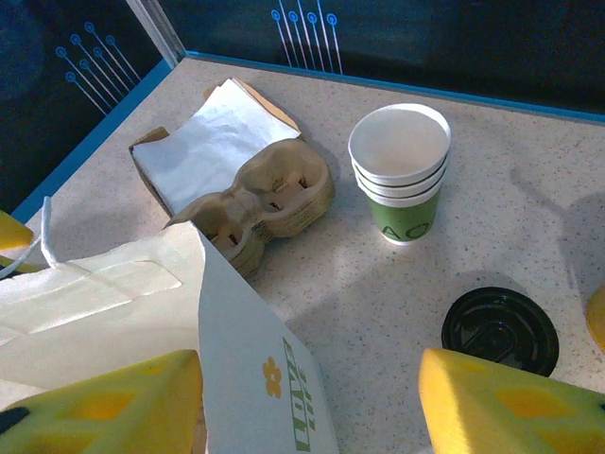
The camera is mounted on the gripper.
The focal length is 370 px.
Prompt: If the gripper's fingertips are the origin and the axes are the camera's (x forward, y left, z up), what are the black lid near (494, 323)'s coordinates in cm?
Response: [24.2, -17.3, -5.0]

